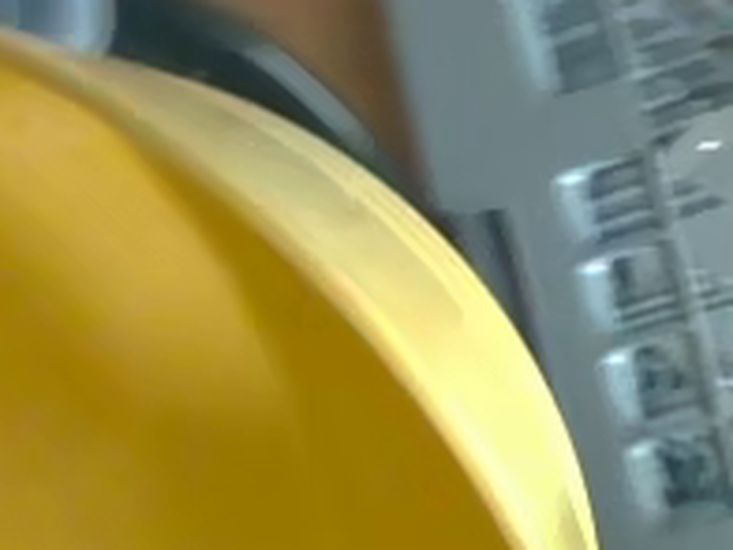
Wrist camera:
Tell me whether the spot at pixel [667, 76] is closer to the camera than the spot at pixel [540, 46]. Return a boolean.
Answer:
false
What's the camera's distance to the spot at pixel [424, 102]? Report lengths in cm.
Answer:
55.1
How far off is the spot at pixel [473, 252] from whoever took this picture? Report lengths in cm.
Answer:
53.7
